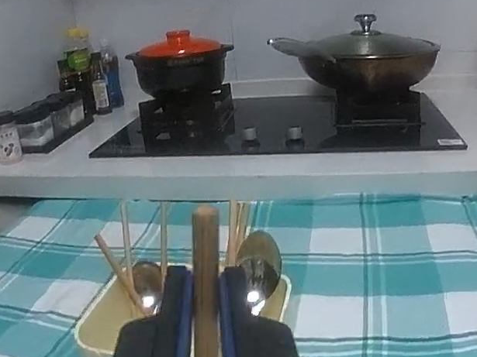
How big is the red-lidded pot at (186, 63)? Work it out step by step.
Physical size ≈ 20.2 cm
Edge pixels: (136, 68), (225, 56)
Size in pixels = √((225 - 136)² + (68 - 56)²) = 90 px
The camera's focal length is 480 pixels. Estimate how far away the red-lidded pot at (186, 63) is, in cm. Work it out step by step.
Distance from the camera = focal length × physical size / size in pixels = 480 × 20.2 / 90 = 107.7 cm
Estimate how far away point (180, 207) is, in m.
0.830
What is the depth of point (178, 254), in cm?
68.4
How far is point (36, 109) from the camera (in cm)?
104.8
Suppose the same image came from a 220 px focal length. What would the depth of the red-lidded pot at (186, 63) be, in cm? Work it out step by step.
Distance from the camera = focal length × physical size / size in pixels = 220 × 20.2 / 90 = 49.4 cm
